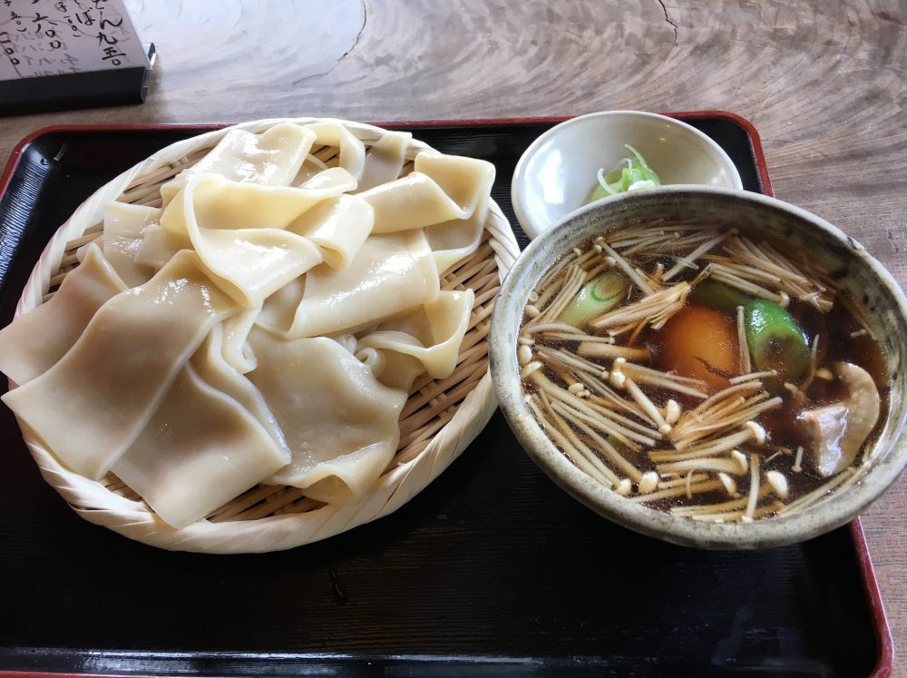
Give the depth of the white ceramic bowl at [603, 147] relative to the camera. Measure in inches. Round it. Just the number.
20

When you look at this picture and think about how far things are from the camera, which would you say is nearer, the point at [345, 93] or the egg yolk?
egg yolk

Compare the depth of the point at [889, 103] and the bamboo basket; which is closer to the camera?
bamboo basket

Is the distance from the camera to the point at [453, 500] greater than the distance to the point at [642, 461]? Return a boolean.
True

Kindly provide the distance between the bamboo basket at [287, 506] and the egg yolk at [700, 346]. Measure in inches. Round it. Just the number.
8

